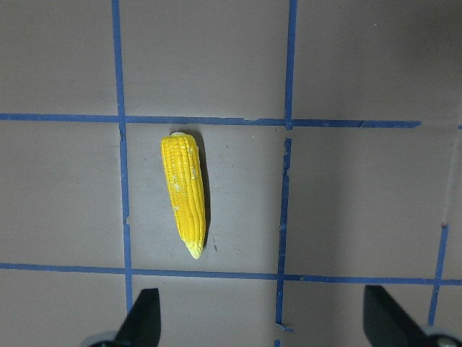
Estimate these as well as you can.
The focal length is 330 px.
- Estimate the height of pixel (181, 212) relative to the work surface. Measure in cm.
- It's 4.4 centimeters up.
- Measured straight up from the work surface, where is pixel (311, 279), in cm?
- It's 0.0 centimeters up.
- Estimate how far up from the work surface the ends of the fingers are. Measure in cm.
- I'd estimate 33.5 centimeters.
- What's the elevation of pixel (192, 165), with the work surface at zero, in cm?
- It's 4.1 centimeters up.
